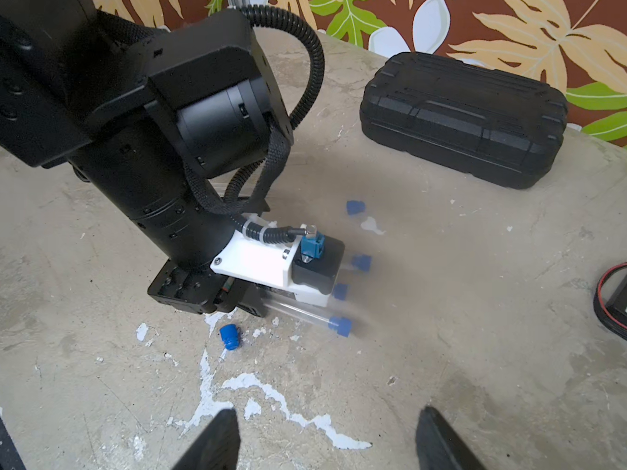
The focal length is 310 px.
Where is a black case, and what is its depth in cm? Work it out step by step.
Location: (481, 121)
Edge pixels: (369, 83), (559, 146)
Size in the image = sqrt((559 - 369)^2 + (146 - 83)^2) = 200 px
Physical size: about 24.1 cm
Depth = focal length * physical size / size in the image = 310 * 24.1 / 200 = 37.4 cm
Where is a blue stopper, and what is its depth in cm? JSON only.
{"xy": [229, 331], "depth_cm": 30.8}
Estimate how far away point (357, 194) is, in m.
0.412
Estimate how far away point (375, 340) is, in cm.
31.1
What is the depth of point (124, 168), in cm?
17.9
